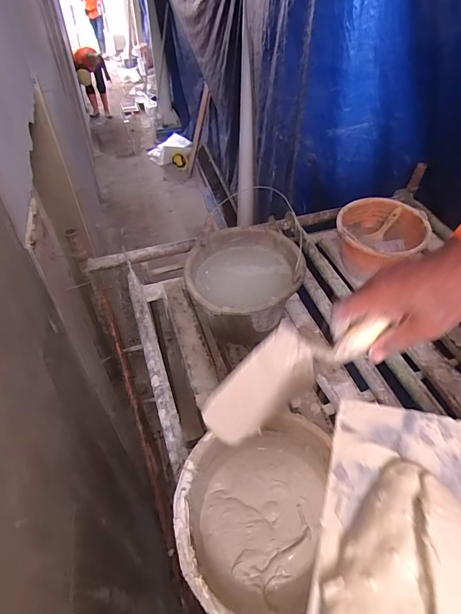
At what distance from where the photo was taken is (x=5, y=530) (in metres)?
0.408

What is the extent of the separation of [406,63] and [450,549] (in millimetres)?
1423

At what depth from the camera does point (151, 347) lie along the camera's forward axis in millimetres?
935

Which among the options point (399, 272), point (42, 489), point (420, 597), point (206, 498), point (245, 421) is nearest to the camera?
point (420, 597)

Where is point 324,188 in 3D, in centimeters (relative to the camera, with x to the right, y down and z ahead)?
(39.0, -49.2, 153.8)

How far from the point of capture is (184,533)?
50.4cm

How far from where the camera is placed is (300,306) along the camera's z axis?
3.316 ft

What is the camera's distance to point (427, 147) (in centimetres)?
123.0

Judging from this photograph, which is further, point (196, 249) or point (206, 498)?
point (196, 249)

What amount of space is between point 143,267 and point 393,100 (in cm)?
103.5

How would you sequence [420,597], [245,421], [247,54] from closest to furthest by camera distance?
[420,597], [245,421], [247,54]

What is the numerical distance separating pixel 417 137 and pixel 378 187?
20.2 centimetres

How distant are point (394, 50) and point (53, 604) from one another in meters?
1.589

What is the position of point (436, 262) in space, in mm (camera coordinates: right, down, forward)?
(192, -42, 345)

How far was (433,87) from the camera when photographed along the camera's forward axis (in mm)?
1102

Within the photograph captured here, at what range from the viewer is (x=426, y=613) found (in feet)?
0.567

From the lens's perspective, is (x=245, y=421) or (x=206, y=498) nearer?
(x=245, y=421)

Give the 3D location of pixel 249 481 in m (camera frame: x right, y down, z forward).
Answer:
(0.032, 0.300, 0.637)

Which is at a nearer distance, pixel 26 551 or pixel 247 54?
pixel 26 551

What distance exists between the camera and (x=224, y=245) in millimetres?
951

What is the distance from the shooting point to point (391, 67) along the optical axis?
4.008 ft

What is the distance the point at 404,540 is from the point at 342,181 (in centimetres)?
149.5

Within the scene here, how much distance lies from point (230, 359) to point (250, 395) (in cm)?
51.7
